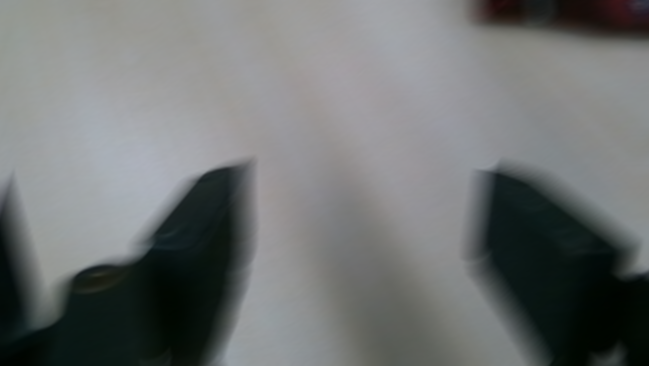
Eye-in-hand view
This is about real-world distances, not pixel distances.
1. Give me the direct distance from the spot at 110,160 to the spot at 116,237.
approx 3.3 cm
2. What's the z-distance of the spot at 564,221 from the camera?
About 7.4 cm from the camera.
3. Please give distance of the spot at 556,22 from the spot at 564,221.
About 12.6 cm.
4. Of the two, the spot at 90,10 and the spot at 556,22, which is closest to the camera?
the spot at 556,22
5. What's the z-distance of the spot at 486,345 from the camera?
Roughly 14.6 cm.
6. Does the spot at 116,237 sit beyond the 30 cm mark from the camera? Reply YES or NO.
NO
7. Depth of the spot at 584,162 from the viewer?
The spot at 584,162 sits about 15.8 cm away.
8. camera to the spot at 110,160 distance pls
Approximately 17.6 cm.
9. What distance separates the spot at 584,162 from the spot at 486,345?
About 7.5 cm apart.
